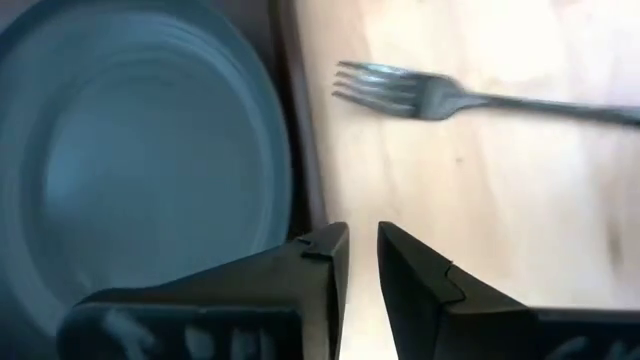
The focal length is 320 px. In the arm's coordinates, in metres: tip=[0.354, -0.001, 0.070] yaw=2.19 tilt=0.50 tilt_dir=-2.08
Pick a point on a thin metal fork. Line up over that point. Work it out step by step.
Thin metal fork: at (403, 93)
Spot straight below the gripper: (371, 230)
Error right in the picture ≈ 0.019 m
Error up in the picture ≈ 0.076 m
Picture right, in the arm's axes = (cos(yaw), sin(yaw)) = (cos(2.19), sin(2.19)) = (-0.580, 0.814)
Picture up, in the arm's axes = (-sin(yaw), cos(yaw)) = (-0.814, -0.580)
Move = error right × picture right + error up × picture up = 0.019 × (-0.580, 0.814) + 0.076 × (-0.814, -0.580) = (-0.073, -0.029) m
New position = tip + move = (0.354, -0.001) + (-0.073, -0.029) = (0.281, -0.030) m
Distance to move = √((-0.073)² + (-0.029)²) = 0.079 m
Lined up already (within 0.02 m)? 0.079 ≥ 0.02, so no
